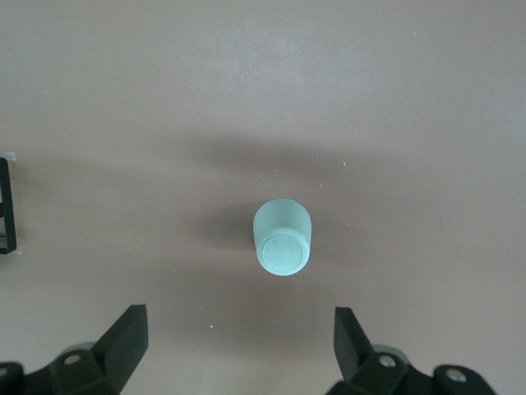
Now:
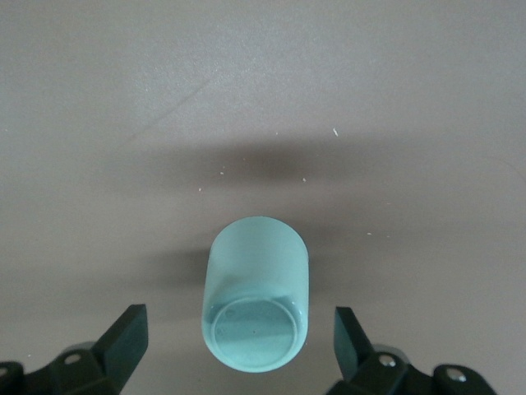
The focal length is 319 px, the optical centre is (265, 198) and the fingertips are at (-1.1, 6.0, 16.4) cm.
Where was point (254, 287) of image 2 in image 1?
[288, 231]
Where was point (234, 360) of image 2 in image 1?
[270, 266]
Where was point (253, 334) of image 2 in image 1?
[283, 253]
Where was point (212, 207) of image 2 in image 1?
[264, 188]
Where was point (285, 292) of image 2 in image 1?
[302, 236]
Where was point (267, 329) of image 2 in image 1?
[290, 252]
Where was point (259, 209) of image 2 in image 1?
[290, 195]
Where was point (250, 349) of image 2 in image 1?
[279, 261]
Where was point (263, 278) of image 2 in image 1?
[293, 228]
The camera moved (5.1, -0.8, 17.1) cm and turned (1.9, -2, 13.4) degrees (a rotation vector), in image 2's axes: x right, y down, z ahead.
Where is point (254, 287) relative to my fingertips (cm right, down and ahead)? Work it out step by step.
Same point in image 1: (288, 231)
Lens distortion: small
Without the rotation = (288, 231) rotated by (-1.9, 2, -13.4) degrees = (308, 234)
Disparity in x = 308 - 254 = 54 px
Pixels from centre = 308 - 265 = 43 px
Depth = (focal length * move right - pixels from centre * move ahead) / disparity = (319 * 5.1 - 43 * 17.1) / 54 = (1626.9 - 735.3) / 54 = 891.6 / 54 = 16.5 cm
Right of the camera = (x - centre x) * depth / focal length = (254 - 265) * 16.5 / 319 = -0.6 cm
Down from the camera = (y - centre y) * depth / focal length = (287 - 198) * 16.5 / 319 = 4.6 cm
Offset = (right, down, depth) - fingertips = (-0.6, 4.6, 16.5) - (-1.1, 6.0, 16.4) = (0.5, -1.4, 0.1) cm
If I closed now, would that point be between the fingertips? maybe
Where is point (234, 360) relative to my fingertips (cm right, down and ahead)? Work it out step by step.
Same point in image 1: (270, 266)
Lens distortion: small
Without the rotation = (270, 266) rotated by (-1.9, 2, -13.4) degrees = (298, 273)
Disparity in y = 273 - 360 = -87 px
Pixels from centre = 273 - 198 = 75 px
Depth = (focal length * move down - pixels from centre * move ahead) / disparity = (319 * (-0.8) - 75 * 17.1) / (-87) = (-255.2 - 1282.5) / (-87) = -1537.7 / (-87) = 17.7 cm
Right of the camera = (x - centre x) * depth / focal length = (234 - 265) * 17.7 / 319 = -1.7 cm
Down from the camera = (y - centre y) * depth / focal length = (360 - 198) * 17.7 / 319 = 9.0 cm
Offset = (right, down, depth) - fingertips = (-1.7, 9.0, 17.7) - (-1.1, 6.0, 16.4) = (-0.6, 3.0, 1.3) cm
If I closed now, would that point be between the fingertips? no
